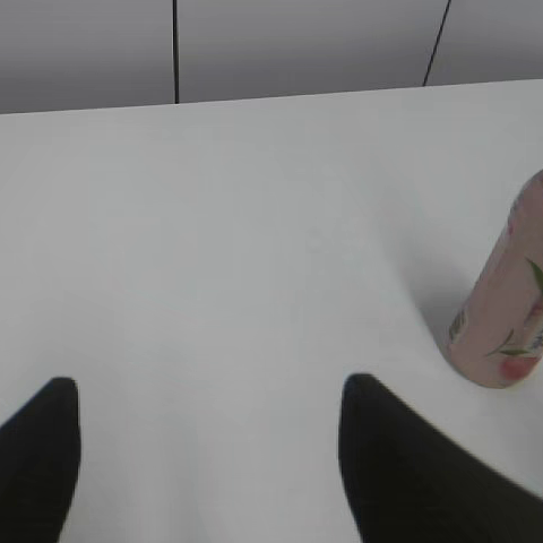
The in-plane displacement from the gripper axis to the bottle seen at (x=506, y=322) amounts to 0.20 m right and 0.10 m down.
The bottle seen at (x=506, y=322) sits 0.33 m from the gripper's fingertips.
